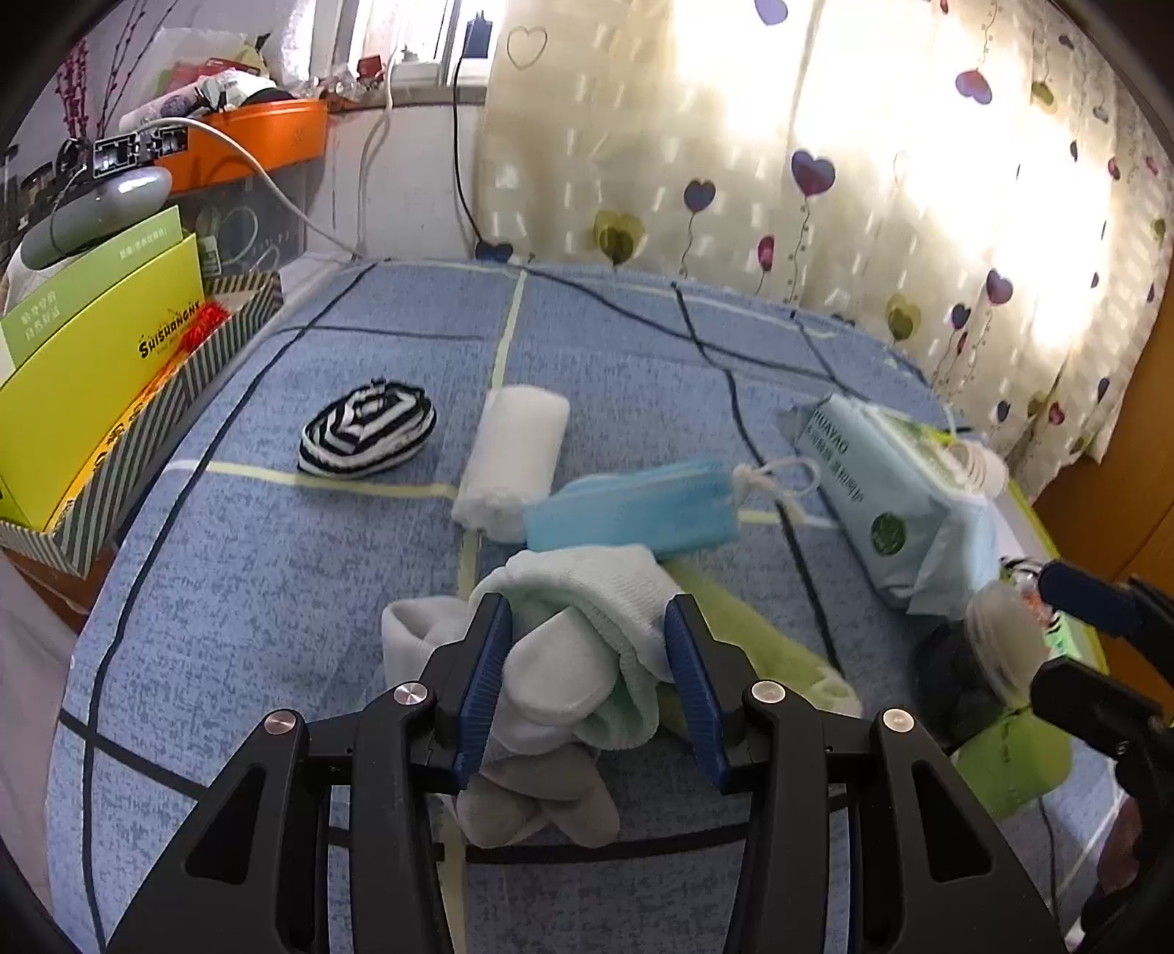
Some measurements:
The span of the white cloth located at <511, 465> from edge to edge is 0.041 metres.
